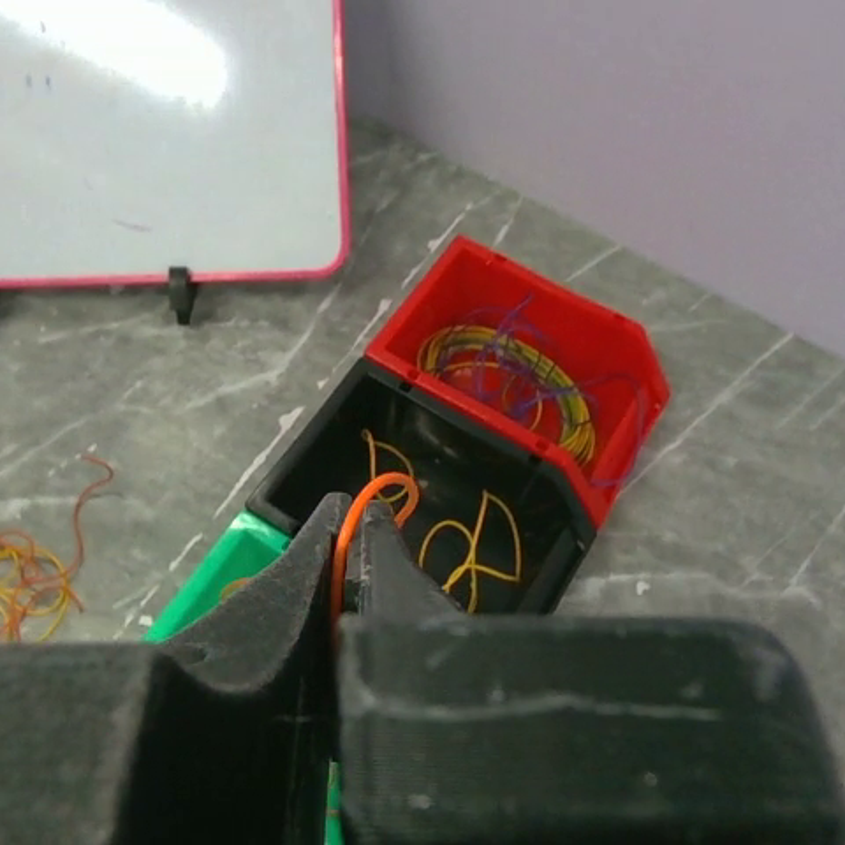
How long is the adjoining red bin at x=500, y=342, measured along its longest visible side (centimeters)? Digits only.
17.9
